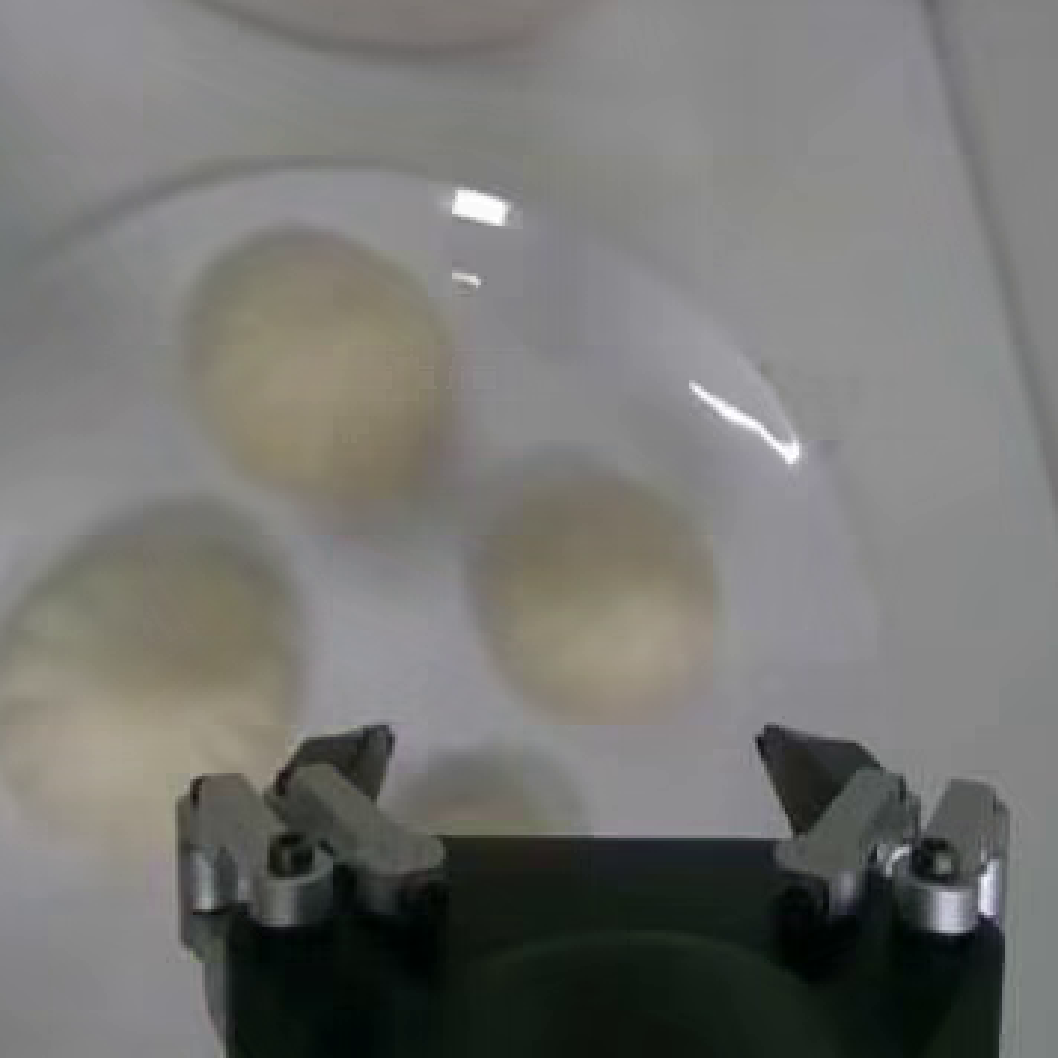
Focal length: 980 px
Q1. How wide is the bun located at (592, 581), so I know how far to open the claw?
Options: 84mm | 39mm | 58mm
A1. 84mm

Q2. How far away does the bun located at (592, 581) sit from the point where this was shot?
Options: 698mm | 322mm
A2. 322mm

